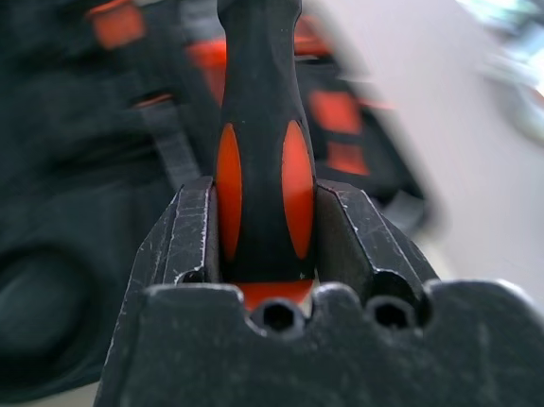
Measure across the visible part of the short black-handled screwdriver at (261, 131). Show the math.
True span: about 2.2 cm
Opposite edges: (220, 132), (307, 131)
Span in pixels = sqrt((307 - 220)^2 + (132 - 131)^2) = 87 px
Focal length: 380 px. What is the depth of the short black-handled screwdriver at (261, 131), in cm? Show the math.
Depth = focal length * true span / span in pixels = 380 * 2.2 / 87 = 9.6 cm
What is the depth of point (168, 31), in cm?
27.3
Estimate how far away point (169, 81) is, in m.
0.25
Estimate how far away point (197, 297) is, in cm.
6.1
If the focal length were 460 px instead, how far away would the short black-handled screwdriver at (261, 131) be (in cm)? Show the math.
Depth = focal length * true span / span in pixels = 460 * 2.2 / 87 = 11.6 cm
